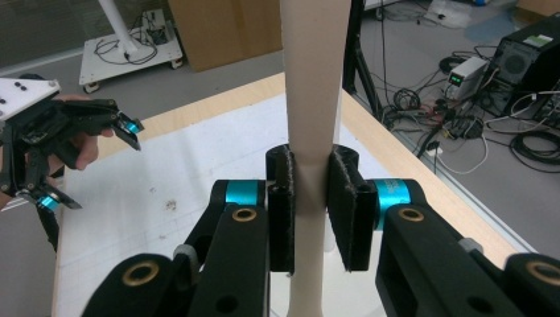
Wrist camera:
Figure out whether the spot at (x=506, y=16) or the spot at (x=539, y=60) is nearer the camera. Reply in plain English. It's the spot at (x=539, y=60).
What is the depth value of the spot at (x=403, y=19)? Reply in plain English. I'd say 7.4 feet.
what is distance of the spot at (x=400, y=106) to the camera
Reply in plain English. I'd estimate 5.1 feet.
